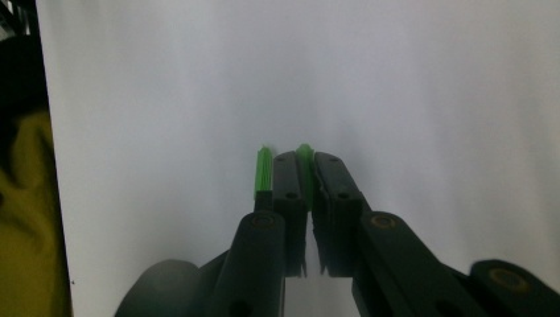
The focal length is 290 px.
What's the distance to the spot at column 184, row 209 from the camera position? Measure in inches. Roughly 5.8 inches.
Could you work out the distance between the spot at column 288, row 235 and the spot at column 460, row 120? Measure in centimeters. Roughly 9.4 centimeters.
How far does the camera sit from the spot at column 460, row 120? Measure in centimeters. Roughly 12.1 centimeters.
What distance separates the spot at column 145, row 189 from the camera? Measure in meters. Roughly 0.153 meters.
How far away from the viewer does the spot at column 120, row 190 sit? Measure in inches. Roughly 6.2 inches.
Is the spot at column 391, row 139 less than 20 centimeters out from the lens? Yes.
